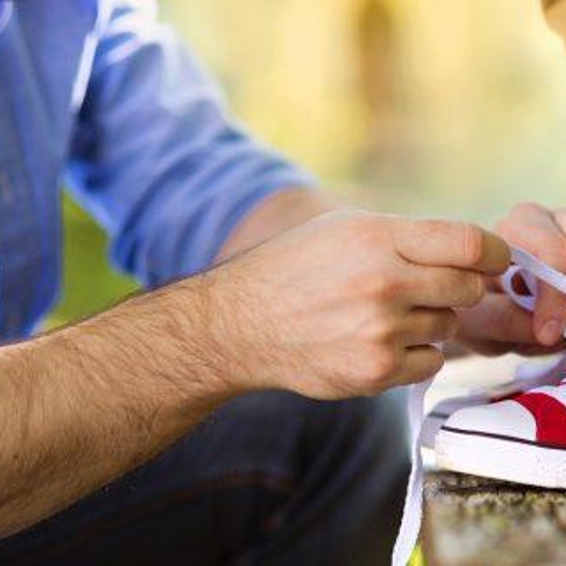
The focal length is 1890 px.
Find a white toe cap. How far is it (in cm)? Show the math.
Location: (496, 420)
Edge pixels: (446, 420), (536, 423)
Size in the image = √((536 − 446)² + (423 − 420)²) = 90 px
True size ≈ 4.7 cm
Depth = focal length × true size / size in the image = 1890 × 4.7 / 90 = 98.7 cm
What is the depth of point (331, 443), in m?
1.30
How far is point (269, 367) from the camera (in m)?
0.99
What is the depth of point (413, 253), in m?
0.95
